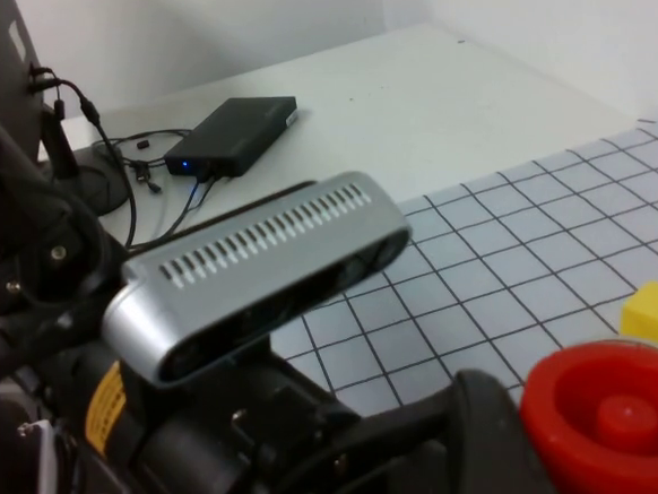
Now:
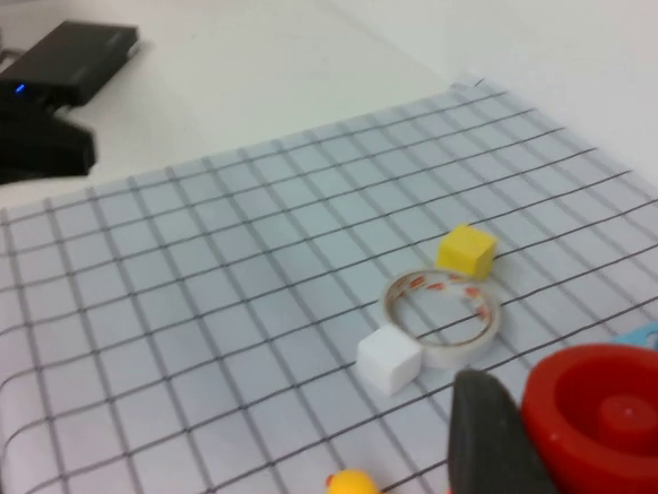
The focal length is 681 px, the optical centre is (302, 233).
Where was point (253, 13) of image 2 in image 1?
[411, 69]
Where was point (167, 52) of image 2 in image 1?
[323, 117]
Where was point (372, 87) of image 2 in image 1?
[541, 131]
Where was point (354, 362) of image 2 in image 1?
hidden
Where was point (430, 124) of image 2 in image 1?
[611, 166]
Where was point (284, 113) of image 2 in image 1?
[440, 167]
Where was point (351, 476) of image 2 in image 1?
out of view
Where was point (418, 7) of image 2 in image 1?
[592, 40]
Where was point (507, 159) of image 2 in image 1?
out of view
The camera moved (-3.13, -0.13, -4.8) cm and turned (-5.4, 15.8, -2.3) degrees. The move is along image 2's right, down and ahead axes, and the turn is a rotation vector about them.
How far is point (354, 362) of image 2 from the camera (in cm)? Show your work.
In image 1: hidden, so can't triangulate
Depth by eye: about 49.4 cm
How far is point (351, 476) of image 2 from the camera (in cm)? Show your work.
In image 1: out of view, so can't triangulate
Depth by eye: about 40.1 cm
